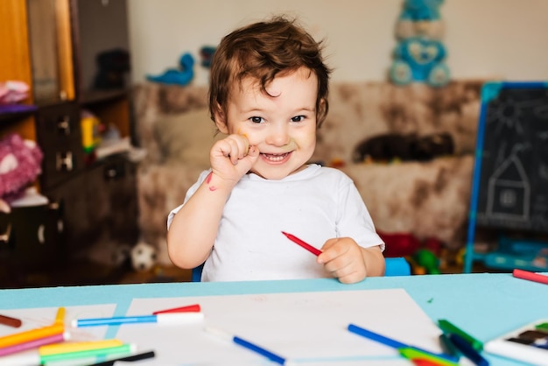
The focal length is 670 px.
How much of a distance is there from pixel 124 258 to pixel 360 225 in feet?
6.72

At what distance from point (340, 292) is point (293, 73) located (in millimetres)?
411

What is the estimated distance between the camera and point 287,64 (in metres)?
1.06

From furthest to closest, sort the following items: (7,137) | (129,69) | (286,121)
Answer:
(129,69) > (7,137) > (286,121)

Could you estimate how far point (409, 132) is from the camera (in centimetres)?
348

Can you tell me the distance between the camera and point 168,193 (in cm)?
308

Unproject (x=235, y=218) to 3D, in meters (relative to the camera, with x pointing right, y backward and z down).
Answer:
(-0.07, -1.12, 0.06)

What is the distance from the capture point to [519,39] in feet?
11.5

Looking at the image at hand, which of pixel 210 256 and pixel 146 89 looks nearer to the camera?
pixel 210 256

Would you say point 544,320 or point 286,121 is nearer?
point 544,320

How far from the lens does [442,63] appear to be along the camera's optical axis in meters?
3.52

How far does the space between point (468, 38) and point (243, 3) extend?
1.21 meters

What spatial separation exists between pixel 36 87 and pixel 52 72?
203 mm

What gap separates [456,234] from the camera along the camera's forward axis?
3113 millimetres

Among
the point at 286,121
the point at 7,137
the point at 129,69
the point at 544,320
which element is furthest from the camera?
the point at 129,69

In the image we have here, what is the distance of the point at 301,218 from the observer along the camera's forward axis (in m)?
1.11

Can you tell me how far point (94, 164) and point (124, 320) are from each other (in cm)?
200

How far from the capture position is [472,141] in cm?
340

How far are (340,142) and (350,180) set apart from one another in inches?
92.1

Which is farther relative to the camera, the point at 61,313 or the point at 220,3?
the point at 220,3

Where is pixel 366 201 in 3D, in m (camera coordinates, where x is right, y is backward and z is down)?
(0.43, -3.11, 0.09)

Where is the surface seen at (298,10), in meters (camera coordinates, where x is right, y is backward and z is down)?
(0.13, -3.50, -0.90)

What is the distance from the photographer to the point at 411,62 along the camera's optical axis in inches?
136
